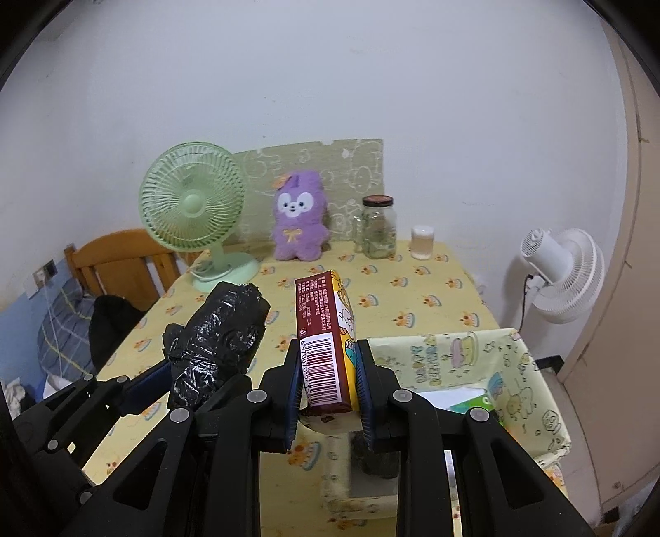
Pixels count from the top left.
Query: Need the farther of the spot at (438, 124) and the spot at (217, 152) from the camera. Reply in plain English.
Result: In terms of distance to the camera, between the spot at (438, 124) and the spot at (217, 152) the larger belongs to the spot at (438, 124).
Query: Using depth, how far is the spot at (300, 343) from the spot at (309, 125)? Reply in plain English.
Result: The vector from the spot at (300, 343) to the spot at (309, 125) has a length of 24.2 inches.
Query: How much greater is the camera distance to the spot at (309, 125) than to the spot at (300, 343)? Reply in plain English.
Result: Seen from the camera, the spot at (309, 125) lies further off than the spot at (300, 343) by about 17.6 inches.
Query: What's farther from the viewpoint: the spot at (524, 180) or the spot at (189, 374)? Reply in plain English.
Result: Of the spot at (524, 180) and the spot at (189, 374), the one farther from the camera is the spot at (524, 180).
Query: The spot at (298, 108) — depth? Reply in plain English.
Result: The range from the camera to the spot at (298, 108) is 20.7 inches.
Query: Measure how far the spot at (217, 152) and the spot at (524, 180) are from each other. Reply in plain English.
Result: The segment joining the spot at (217, 152) and the spot at (524, 180) has a length of 31.3 inches.
